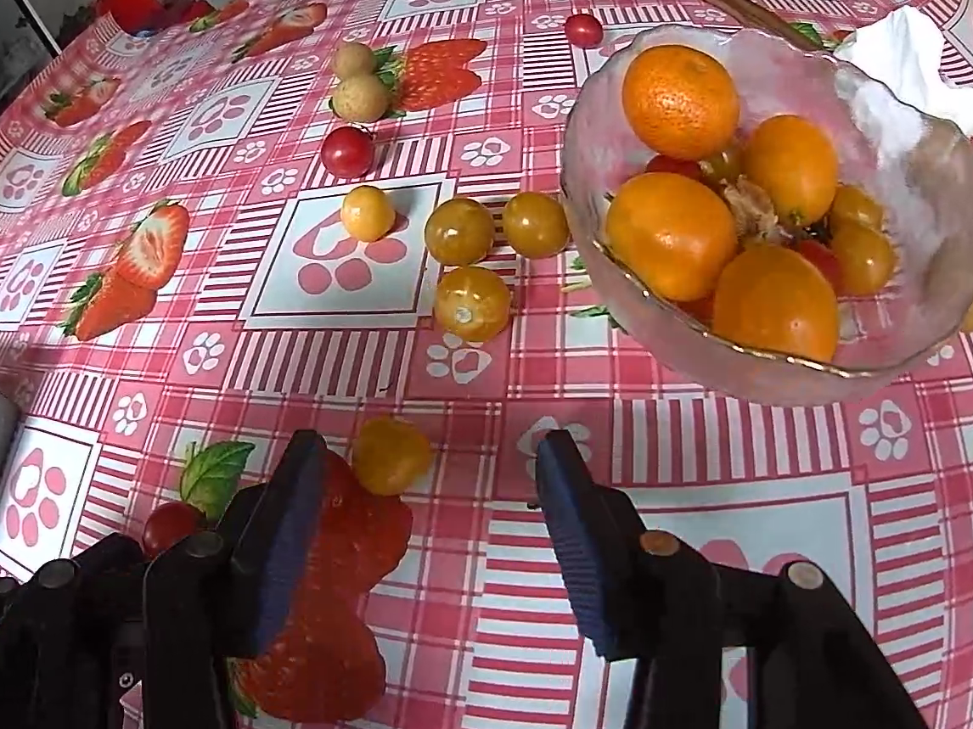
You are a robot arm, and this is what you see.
Prompt: To reach where the small red tomato at pixel [583, 29] sits, must the yellow-orange tomato at pixel [392, 456] move closer to the camera or farther from the camera?
Response: Farther

Prompt: In image coordinates, must the small red tomato at pixel [583, 29] move up or down to reach the yellow-orange tomato at pixel [392, 456]?
Response: Down

Prompt: Horizontally, relative to the small red tomato at pixel [583, 29], is the yellow-orange tomato at pixel [392, 456] left or right in the picture?
Response: Left

Prompt: Does the yellow-orange tomato at pixel [392, 456] stay within the width that fits between gripper fingers opened to 30 mm?
Response: Yes

